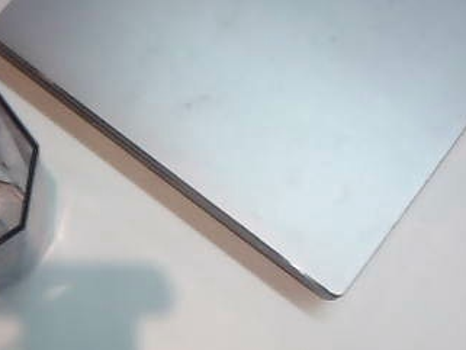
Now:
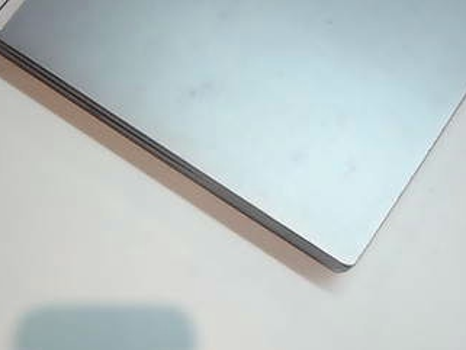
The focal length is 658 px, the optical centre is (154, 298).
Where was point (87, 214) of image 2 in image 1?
[72, 223]
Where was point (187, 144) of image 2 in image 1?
[180, 158]
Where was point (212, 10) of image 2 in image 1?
[214, 18]
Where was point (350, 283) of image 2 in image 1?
[337, 311]
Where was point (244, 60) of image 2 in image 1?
[244, 73]
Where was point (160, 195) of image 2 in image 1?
[148, 207]
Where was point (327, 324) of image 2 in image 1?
out of view
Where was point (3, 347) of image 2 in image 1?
out of view
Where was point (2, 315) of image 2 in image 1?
out of view
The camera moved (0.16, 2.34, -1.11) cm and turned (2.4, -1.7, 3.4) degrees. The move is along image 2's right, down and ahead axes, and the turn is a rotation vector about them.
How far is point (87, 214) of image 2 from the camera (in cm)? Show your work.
Same point in image 1: (72, 223)
Lens distortion: small
Corrected for the turn = (72, 223) rotated by (-2.4, 1.7, -3.4) degrees = (89, 255)
Shift in y = 255 − 214 = 41 px
Pixels from centre = 255 − 298 = -43 px
Depth = (focal length × move down − pixels from centre × move ahead) / shift = (658 × 2.34 − (-43) × (-1.11)) / 41 = (1539.72 − 47.73) / 41 = 1491.99 / 41 = 36.4 cm
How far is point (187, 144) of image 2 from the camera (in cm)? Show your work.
Same point in image 1: (180, 158)
Lens distortion: small
Corrected for the turn = (180, 158) rotated by (-2.4, 1.7, -3.4) degrees = (192, 185)
Shift in y = 185 − 144 = 41 px
Pixels from centre = 185 − 298 = -113 px
Depth = (focal length × move down − pixels from centre × move ahead) / shift = (658 × 2.34 − (-113) × (-1.11)) / 41 = (1539.72 − 125.43) / 41 = 1414.29 / 41 = 34.5 cm
